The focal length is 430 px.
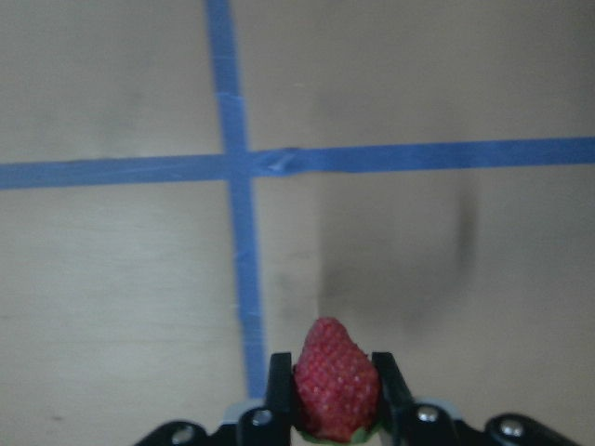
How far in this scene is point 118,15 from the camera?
6.38 inches

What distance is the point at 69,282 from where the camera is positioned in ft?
0.608

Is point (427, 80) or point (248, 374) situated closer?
point (427, 80)

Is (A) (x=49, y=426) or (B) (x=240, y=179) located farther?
(A) (x=49, y=426)

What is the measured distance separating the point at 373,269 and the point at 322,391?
0.202 feet

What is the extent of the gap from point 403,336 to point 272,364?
0.063 m

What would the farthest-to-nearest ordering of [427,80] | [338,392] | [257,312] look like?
1. [257,312]
2. [427,80]
3. [338,392]

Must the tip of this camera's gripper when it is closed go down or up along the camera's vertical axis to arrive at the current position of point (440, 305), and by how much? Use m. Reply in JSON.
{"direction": "up", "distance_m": 0.024}

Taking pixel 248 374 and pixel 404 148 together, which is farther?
pixel 248 374

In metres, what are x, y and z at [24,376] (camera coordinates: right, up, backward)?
(-0.125, -0.069, -0.196)

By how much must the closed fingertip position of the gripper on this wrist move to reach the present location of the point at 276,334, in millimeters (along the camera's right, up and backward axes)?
(-22, 11, -25)

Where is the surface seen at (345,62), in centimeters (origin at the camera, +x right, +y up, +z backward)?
(1.8, 6.1, -16.2)

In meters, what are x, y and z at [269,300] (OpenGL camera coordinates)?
(-0.012, -0.032, -0.182)

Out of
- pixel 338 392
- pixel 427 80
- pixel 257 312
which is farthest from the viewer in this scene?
pixel 257 312

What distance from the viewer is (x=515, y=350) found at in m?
0.181

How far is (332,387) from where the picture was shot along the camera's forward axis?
13.0 cm

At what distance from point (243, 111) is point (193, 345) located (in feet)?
0.334

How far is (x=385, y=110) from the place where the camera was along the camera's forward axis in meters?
0.164

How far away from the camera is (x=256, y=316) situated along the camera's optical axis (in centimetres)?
18.4

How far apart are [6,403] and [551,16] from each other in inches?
11.05

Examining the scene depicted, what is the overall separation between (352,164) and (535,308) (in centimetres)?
9.6

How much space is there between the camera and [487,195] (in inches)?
6.66

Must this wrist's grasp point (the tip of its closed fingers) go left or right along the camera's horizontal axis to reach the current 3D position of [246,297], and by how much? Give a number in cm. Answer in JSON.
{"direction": "left", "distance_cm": 3.4}

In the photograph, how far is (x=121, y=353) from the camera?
0.191 metres

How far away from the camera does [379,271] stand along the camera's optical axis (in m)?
0.177

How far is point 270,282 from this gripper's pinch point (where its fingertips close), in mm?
46

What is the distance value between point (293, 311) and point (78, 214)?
3.87 inches
